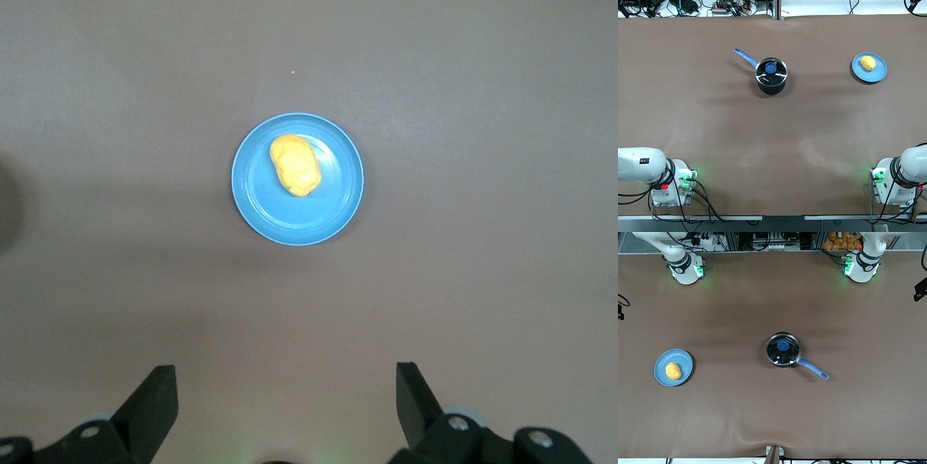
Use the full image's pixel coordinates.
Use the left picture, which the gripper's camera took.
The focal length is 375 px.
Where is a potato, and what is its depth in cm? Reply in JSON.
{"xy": [296, 165], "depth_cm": 52.1}
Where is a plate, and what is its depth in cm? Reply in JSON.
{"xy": [333, 209], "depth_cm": 57.7}
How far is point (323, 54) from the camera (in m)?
0.537
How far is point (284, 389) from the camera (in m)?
0.657
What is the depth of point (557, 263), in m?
0.605
